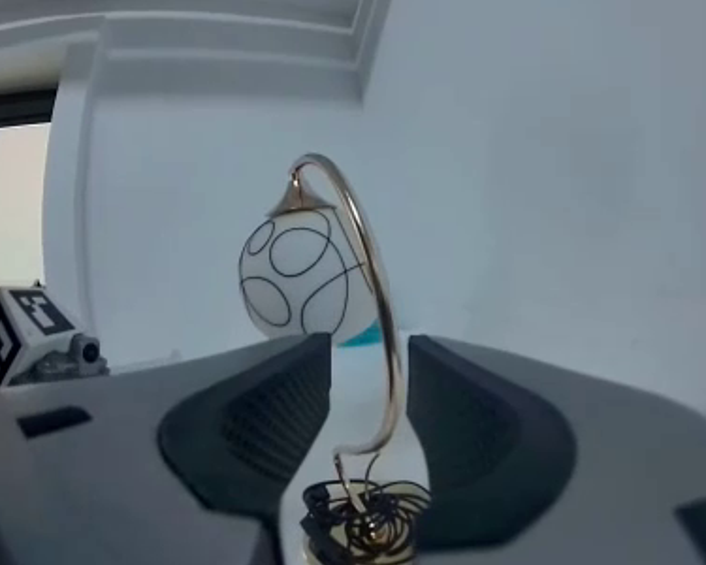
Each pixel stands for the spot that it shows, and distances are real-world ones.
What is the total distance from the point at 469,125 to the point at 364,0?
29.37 inches

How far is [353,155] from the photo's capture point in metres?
0.937

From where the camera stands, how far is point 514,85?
38.9cm

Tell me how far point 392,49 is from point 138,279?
103.4 cm

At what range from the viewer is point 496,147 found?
0.474 m

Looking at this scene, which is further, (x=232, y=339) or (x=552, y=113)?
(x=232, y=339)

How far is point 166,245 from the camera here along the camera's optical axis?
29.75 inches

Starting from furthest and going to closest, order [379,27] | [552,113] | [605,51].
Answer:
[379,27] > [552,113] > [605,51]

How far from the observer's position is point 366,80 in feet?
2.759

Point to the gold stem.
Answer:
(386,347)

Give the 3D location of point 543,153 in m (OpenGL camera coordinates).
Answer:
(0.328, 0.202, -0.391)

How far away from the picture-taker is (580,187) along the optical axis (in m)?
0.353

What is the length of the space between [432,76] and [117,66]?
98.6 centimetres

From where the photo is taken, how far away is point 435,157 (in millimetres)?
638

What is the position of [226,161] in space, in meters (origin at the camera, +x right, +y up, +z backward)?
(-0.399, 0.358, -0.783)

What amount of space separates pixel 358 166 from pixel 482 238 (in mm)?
563

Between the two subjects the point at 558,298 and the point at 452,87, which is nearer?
the point at 558,298

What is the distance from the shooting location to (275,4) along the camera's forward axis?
709 millimetres
